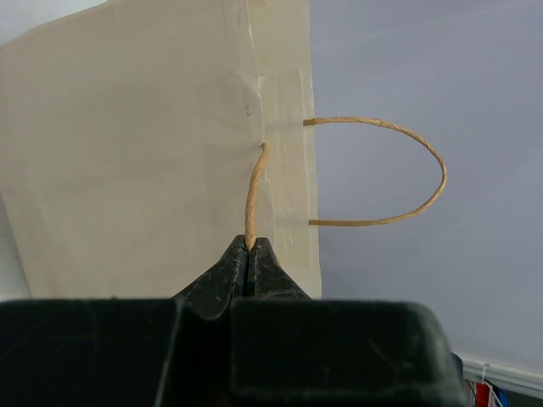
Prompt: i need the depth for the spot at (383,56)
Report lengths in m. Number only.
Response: 0.667

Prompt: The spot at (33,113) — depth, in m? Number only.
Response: 0.270

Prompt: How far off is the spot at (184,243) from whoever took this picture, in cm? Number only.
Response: 24.0

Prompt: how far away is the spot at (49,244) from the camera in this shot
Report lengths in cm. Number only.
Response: 28.7

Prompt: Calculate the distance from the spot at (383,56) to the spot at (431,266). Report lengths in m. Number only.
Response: 0.489

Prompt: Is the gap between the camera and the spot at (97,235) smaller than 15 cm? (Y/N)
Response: N

